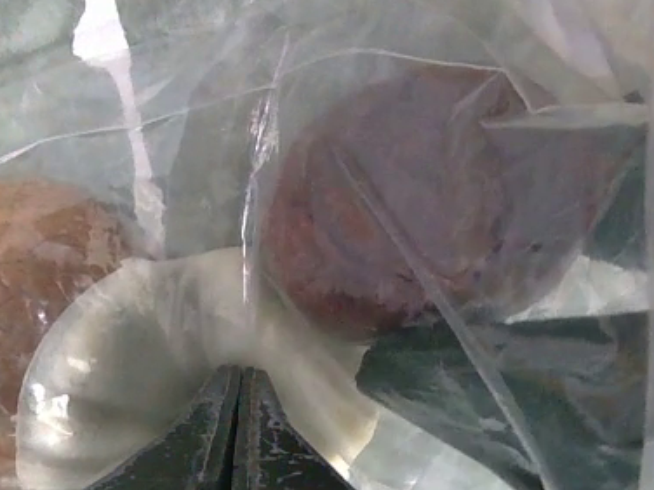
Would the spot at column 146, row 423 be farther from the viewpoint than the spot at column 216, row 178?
nope

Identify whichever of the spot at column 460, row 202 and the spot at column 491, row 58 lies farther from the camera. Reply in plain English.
the spot at column 491, row 58

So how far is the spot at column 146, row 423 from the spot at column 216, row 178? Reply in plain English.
My estimate is 0.056 m.

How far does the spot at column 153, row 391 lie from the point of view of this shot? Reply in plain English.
Approximately 0.129 m.

